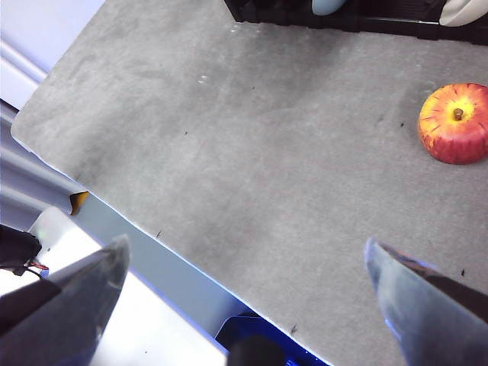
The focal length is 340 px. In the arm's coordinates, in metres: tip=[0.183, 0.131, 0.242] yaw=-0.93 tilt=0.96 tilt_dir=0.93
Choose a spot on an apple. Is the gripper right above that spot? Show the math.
Apple: at (455, 124)
Spot straight below the gripper: (341, 330)
Gap right in the image ≈ 0.127 m
Gap up in the image ≈ 0.151 m
Image right, in the arm's axes = (cos(yaw), sin(yaw)) = (cos(-0.93), sin(-0.93)) = (0.598, -0.802)
Image up, in the arm's axes = (-sin(yaw), cos(yaw)) = (0.802, 0.598)
Move = gap right × image right + gap up × image up = 0.127 × (0.598, -0.802) + 0.151 × (0.802, 0.598) = (0.197, -0.012) m
New position = tip + move = (0.183, 0.131) + (0.197, -0.012) = (0.380, 0.119) m
Distance to move = √(0.197² + (-0.012)²) = 0.197 m
Lined up (within 0.02 m)? 0.197 ≥ 0.02, so no
